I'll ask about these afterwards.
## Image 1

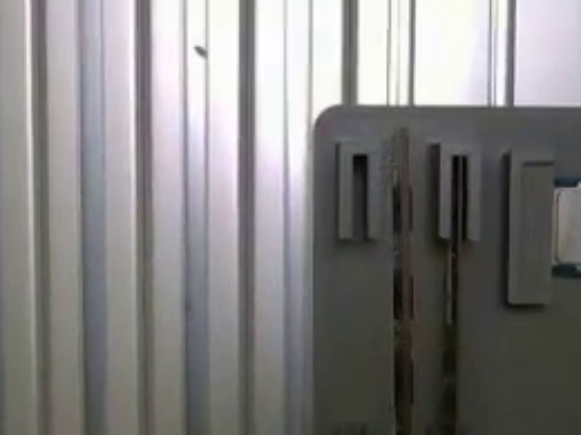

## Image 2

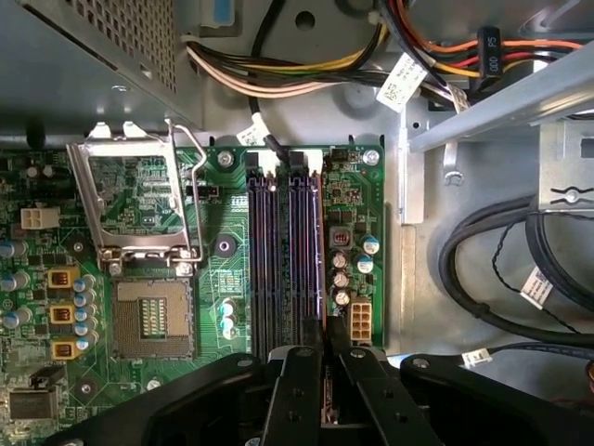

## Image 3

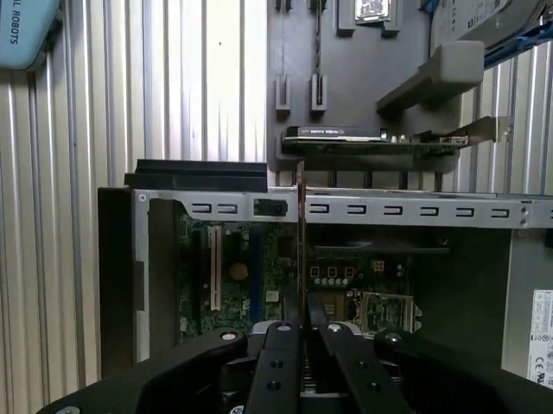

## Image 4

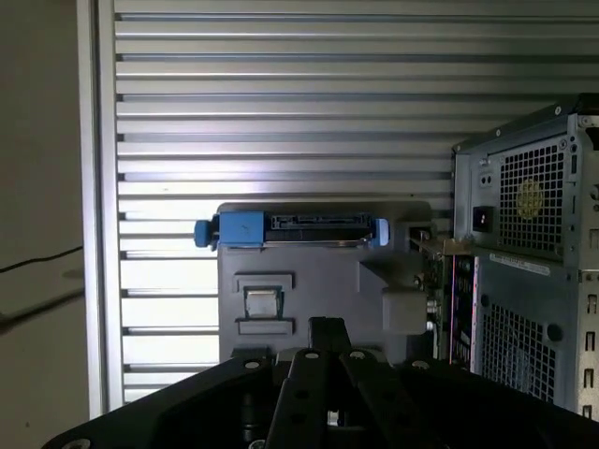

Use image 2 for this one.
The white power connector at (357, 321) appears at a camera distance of 0.177 m.
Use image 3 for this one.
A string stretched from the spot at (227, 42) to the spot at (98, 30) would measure 0.134 m.
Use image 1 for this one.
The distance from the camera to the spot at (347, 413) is 0.335 m.
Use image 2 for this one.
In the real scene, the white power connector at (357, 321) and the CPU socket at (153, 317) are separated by 0.103 m, point to point.
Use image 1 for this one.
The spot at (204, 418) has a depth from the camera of 0.347 m.
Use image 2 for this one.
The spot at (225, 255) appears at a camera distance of 0.185 m.
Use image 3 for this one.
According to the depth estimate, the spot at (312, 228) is 0.228 m from the camera.
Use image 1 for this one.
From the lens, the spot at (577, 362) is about 0.334 m away.
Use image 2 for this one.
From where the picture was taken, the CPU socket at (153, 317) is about 0.187 m away.
